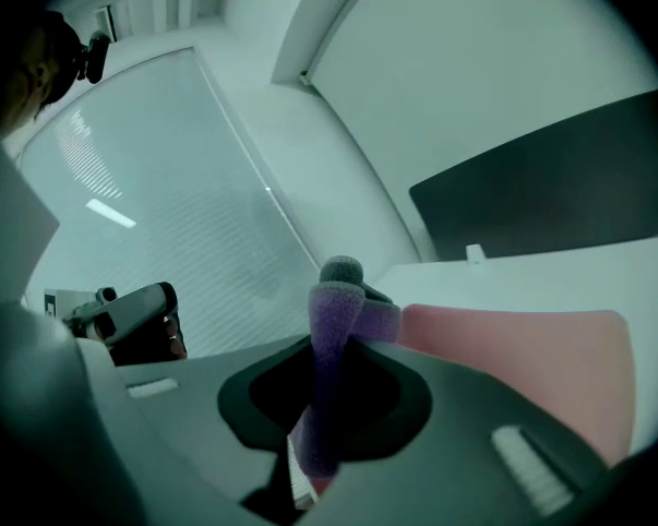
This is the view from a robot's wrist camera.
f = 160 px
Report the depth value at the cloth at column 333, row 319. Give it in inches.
3.7 inches
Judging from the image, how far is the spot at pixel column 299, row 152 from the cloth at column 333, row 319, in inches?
27.1 inches
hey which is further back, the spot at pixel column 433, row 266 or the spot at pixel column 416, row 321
the spot at pixel column 433, row 266
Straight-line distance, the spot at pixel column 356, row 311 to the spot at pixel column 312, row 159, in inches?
26.8 inches
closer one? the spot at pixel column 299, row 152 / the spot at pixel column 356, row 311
the spot at pixel column 356, row 311
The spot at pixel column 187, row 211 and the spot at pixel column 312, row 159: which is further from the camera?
the spot at pixel column 312, row 159
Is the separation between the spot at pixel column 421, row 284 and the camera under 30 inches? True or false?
true
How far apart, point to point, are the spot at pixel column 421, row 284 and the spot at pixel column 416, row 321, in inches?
6.4 inches
